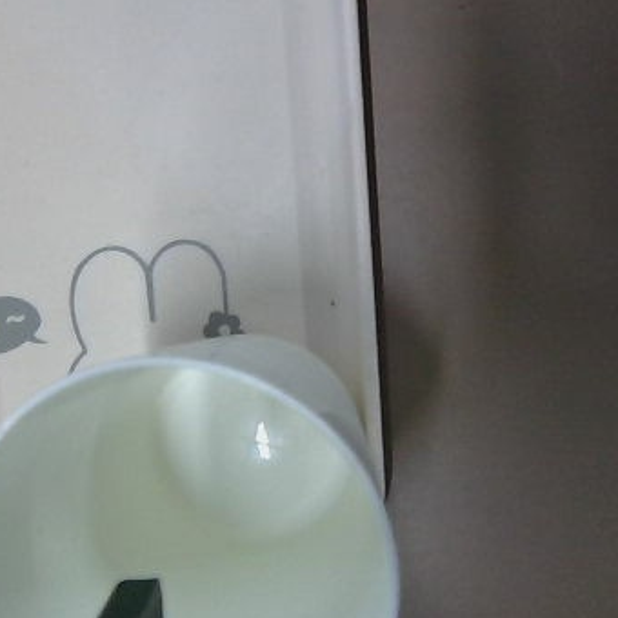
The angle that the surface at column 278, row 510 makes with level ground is 0°.
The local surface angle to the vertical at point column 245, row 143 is 89°.
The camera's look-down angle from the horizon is 80°.
